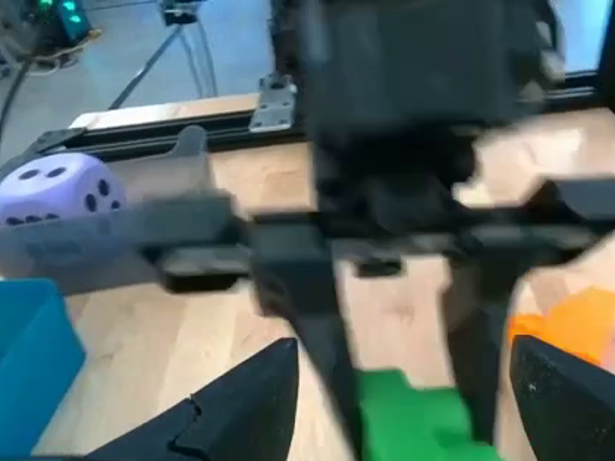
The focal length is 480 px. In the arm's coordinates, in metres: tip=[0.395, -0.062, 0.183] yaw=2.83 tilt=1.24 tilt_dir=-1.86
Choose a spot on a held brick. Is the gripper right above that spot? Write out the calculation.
Held brick: pixel (427, 447)
Spot straight below the gripper: (405, 436)
Offset right in the image ≈ 0.006 m
Offset up in the image ≈ -0.003 m
Image right, in the arm's axes = (cos(yaw), sin(yaw)) = (cos(2.83), sin(2.83)) = (-0.952, 0.307)
Image up, in the arm's axes = (-sin(yaw), cos(yaw)) = (-0.307, -0.952)
Move = offset right · image right + offset up · image up = 0.006 · (-0.952, 0.307) + (-0.003) · (-0.307, -0.952) = (-0.005, 0.005) m
Target = tip + move = (0.395, -0.062) + (-0.005, 0.005) = (0.390, -0.057) m
Length of the move = √((-0.005)² + 0.005²) = 0.007 m
Lined up (within 0.02 m)? 0.007 < 0.02, so yes
